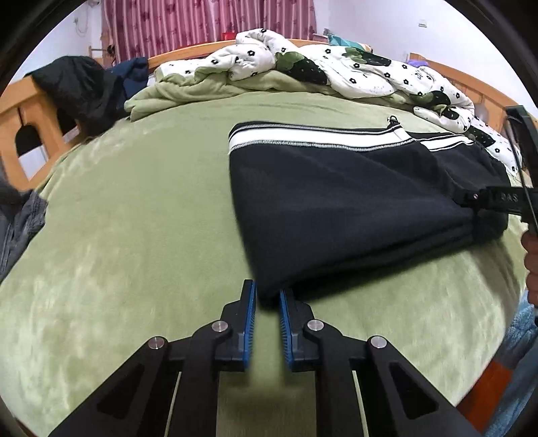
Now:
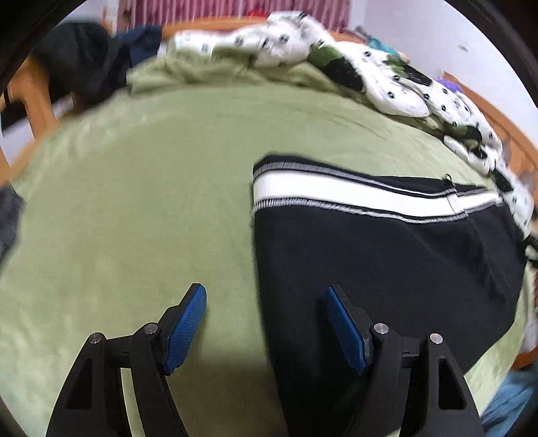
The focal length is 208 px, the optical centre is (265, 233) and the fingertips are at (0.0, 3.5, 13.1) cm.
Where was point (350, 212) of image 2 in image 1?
[297, 145]
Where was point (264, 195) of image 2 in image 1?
[233, 143]
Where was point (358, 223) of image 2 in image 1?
[312, 155]
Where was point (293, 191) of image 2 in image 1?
[252, 137]
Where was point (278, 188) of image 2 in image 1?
[242, 137]
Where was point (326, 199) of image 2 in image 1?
[278, 139]
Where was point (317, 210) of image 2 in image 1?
[272, 147]
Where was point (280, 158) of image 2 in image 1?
[244, 124]
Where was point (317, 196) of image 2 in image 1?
[271, 138]
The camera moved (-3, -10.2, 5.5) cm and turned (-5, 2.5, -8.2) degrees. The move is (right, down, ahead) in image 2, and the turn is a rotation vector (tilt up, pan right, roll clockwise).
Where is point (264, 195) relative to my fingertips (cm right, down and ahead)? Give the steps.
In image 1: (233, 143)
Lens distortion: too large to triangulate
Depth ≈ 16.4 cm
Right of the camera = (x - centre x) × depth / focal length = (264 - 265) × 16.4 / 208 = -0.1 cm
Down from the camera = (y - centre y) × depth / focal length = (195 - 233) × 16.4 / 208 = -3.0 cm
Offset = (right, down, depth) - fingertips = (-0.1, -3.0, 16.4) - (0.0, 3.5, 13.1) = (-0.1, -6.5, 3.3) cm
Between the fingers? no
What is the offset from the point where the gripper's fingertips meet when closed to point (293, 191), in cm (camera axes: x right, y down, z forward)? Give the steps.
In image 1: (252, 137)
Lens distortion: too large to triangulate
Depth ≈ 16.4 cm
Right of the camera = (x - centre x) × depth / focal length = (293 - 265) × 16.4 / 208 = 2.2 cm
Down from the camera = (y - centre y) × depth / focal length = (191 - 233) × 16.4 / 208 = -3.3 cm
Offset = (right, down, depth) - fingertips = (2.2, -3.3, 16.4) - (0.0, 3.5, 13.1) = (2.2, -6.8, 3.3) cm
Between the fingers? no
